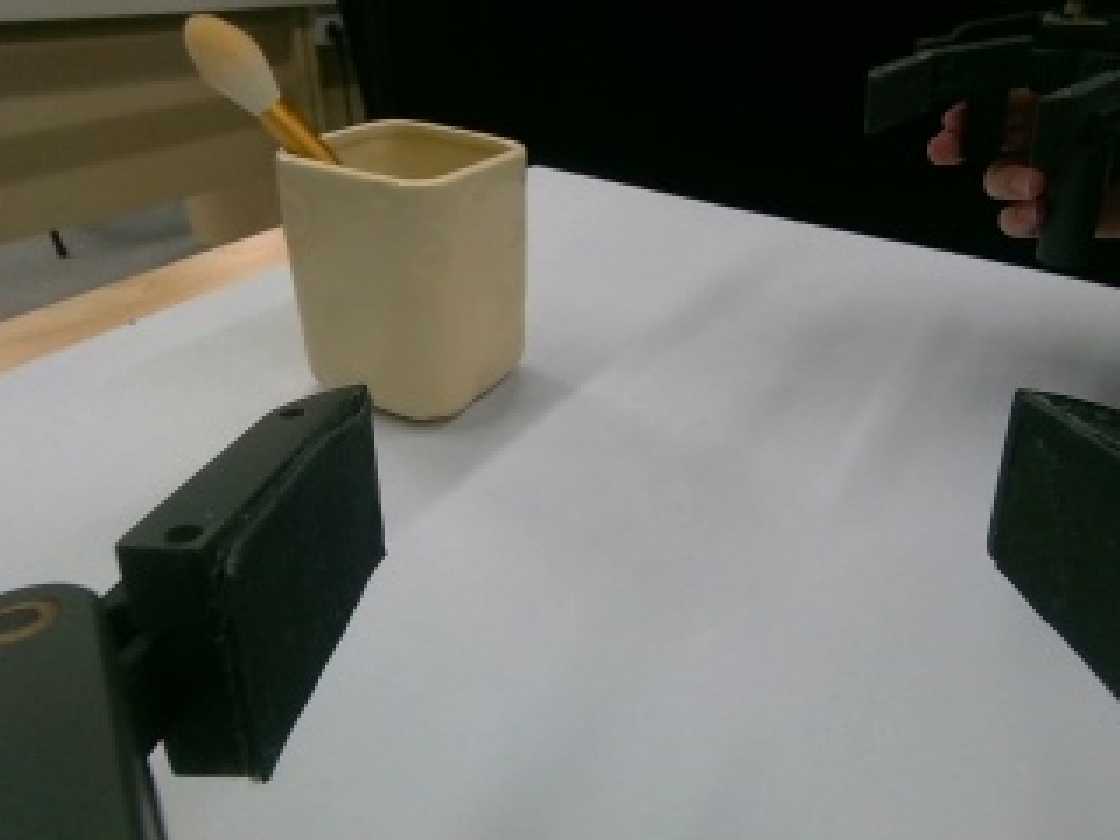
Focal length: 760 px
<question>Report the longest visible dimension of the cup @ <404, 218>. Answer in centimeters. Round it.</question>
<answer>14 centimeters</answer>
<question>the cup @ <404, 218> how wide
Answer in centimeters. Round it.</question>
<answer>10 centimeters</answer>
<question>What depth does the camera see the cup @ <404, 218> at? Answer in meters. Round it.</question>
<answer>0.29 meters</answer>
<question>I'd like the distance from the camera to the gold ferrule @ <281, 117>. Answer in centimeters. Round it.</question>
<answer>29 centimeters</answer>
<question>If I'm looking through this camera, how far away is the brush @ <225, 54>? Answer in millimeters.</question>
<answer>276 millimeters</answer>
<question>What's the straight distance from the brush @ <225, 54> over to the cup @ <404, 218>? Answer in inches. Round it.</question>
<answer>3 inches</answer>
